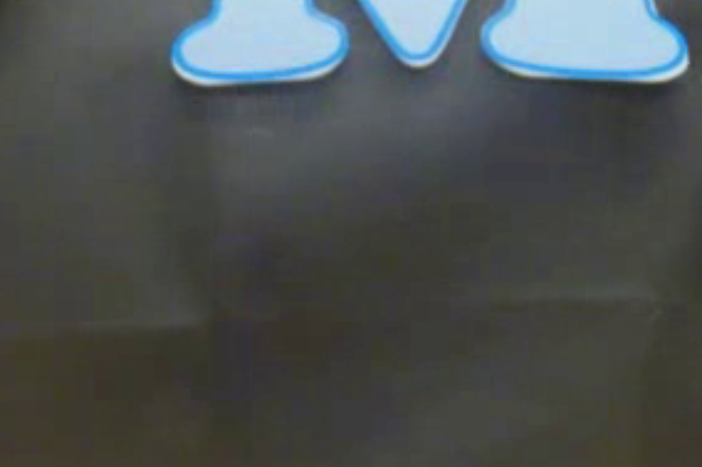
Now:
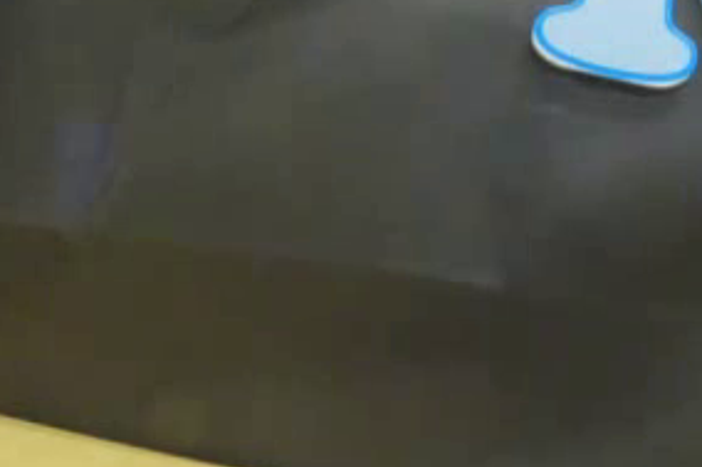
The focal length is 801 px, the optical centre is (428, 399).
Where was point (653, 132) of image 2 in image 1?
[324, 124]
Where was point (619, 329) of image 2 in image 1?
[340, 335]
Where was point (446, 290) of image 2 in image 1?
[153, 336]
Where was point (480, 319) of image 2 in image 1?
[196, 358]
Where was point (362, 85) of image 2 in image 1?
[26, 154]
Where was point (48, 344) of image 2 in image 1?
out of view
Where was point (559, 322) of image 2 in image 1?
[275, 342]
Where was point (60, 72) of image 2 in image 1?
out of view
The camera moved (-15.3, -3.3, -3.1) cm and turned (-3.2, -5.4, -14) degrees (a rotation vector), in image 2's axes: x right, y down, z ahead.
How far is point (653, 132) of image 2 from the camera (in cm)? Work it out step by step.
In image 1: (324, 124)
Lens distortion: too large to triangulate
Depth ≈ 61.7 cm
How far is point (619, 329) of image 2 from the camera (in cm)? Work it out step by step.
In image 1: (340, 335)
Lens distortion: too large to triangulate
Depth ≈ 66.3 cm
